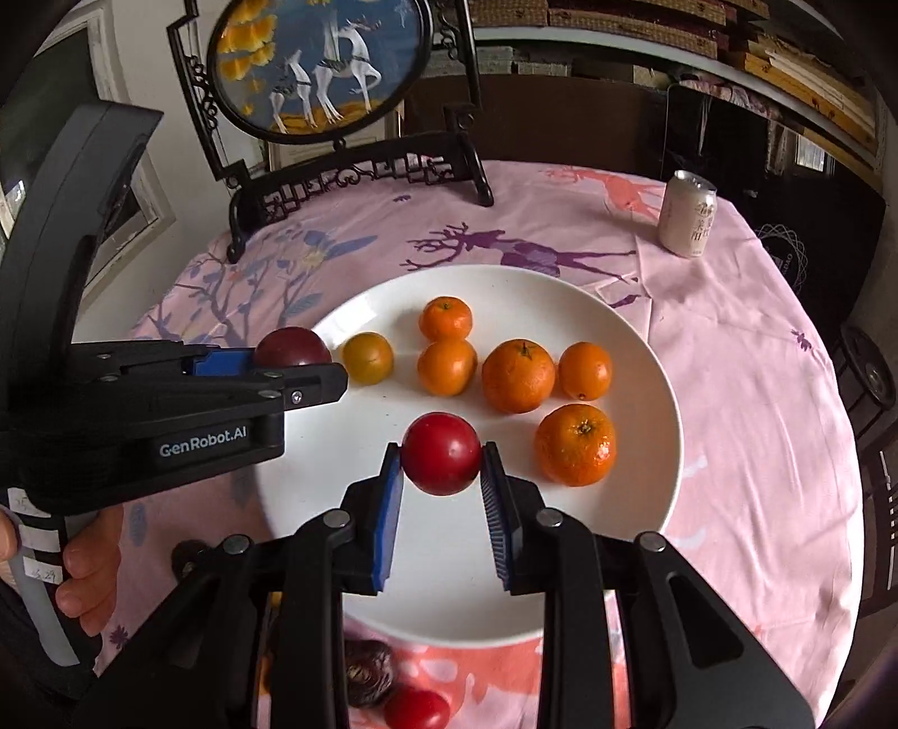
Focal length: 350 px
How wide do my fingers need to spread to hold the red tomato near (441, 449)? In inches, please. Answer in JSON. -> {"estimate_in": 1.0}
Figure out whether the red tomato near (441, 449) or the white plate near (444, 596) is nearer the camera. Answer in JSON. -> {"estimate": "red tomato"}
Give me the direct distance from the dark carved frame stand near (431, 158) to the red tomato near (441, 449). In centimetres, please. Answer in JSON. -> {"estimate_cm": 47.2}
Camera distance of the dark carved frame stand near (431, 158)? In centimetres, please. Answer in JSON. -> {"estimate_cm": 44.3}
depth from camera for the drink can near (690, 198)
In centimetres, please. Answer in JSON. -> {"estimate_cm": 26.2}
